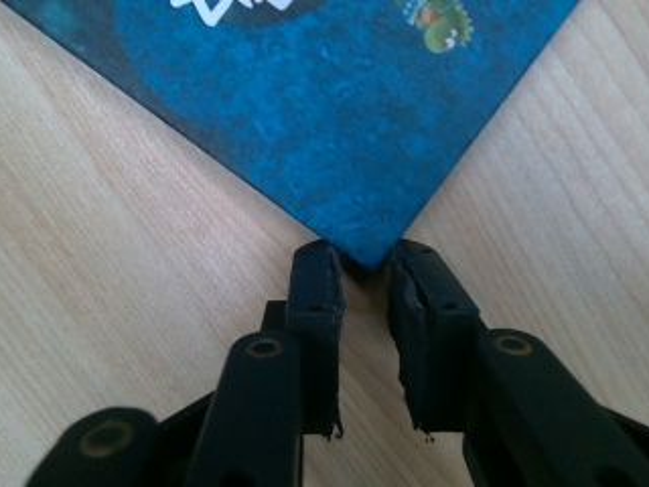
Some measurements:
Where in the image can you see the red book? I don't see a red book.
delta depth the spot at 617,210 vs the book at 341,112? My estimate is 2.4 cm.
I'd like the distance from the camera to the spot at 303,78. I'd estimate 8.4 cm.
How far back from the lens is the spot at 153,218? Approximately 10.9 cm.
